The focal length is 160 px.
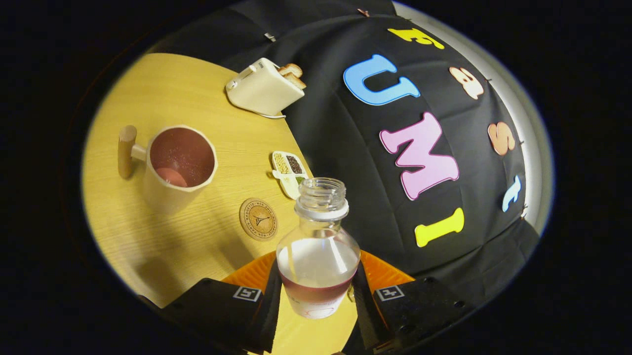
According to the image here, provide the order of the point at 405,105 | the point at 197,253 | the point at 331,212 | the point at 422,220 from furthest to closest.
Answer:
the point at 422,220 > the point at 405,105 > the point at 197,253 > the point at 331,212

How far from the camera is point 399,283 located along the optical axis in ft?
0.244

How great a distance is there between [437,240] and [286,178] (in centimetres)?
77.7

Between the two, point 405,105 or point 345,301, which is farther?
point 405,105

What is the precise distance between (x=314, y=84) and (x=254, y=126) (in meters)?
0.415

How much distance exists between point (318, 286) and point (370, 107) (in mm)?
686

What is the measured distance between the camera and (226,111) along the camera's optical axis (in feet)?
1.110

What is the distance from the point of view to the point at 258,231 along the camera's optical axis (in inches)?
9.89

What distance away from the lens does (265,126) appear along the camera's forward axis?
0.466 meters

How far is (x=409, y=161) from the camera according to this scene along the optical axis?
579 millimetres

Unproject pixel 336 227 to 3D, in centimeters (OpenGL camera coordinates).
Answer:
(1.1, -3.1, -9.9)

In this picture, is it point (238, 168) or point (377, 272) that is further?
point (238, 168)

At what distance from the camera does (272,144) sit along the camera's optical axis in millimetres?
454

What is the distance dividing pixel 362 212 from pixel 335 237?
608 mm

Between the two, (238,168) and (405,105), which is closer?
(238,168)

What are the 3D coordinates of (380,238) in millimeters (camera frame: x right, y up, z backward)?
(284, -290, -676)

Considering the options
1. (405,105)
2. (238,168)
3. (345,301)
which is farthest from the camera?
(405,105)

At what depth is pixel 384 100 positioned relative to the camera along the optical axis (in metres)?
0.550

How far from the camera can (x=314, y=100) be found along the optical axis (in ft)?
2.044

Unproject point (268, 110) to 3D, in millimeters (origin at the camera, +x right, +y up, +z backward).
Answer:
(-159, 264, -439)

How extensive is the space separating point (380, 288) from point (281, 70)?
21.12 inches

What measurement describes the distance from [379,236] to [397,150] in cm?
44.2

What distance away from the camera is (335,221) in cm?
9.4
